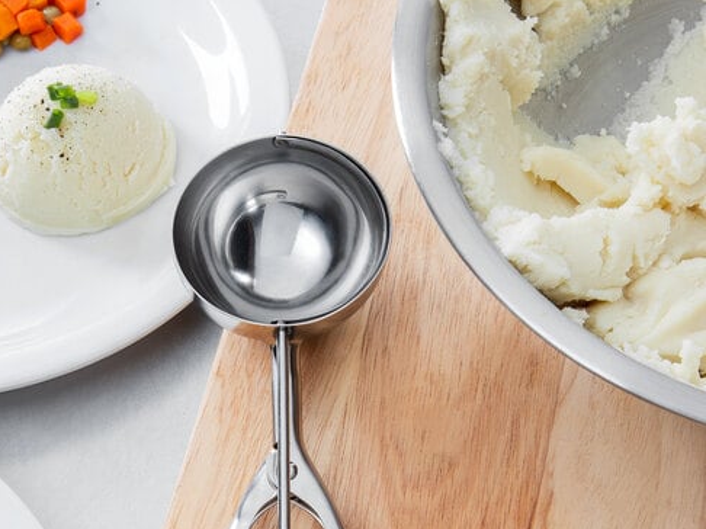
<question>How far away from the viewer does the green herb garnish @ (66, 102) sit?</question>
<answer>56.1 centimetres</answer>
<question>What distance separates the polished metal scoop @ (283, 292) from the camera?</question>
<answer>48.5 centimetres</answer>
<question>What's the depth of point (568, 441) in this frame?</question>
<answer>47.1 centimetres</answer>
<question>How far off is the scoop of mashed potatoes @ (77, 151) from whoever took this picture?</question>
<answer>56.7 centimetres</answer>
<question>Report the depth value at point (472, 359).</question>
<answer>48.2 centimetres</answer>
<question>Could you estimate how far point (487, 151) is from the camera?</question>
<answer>46.1 centimetres</answer>
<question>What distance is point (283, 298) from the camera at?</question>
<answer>48.4 centimetres</answer>
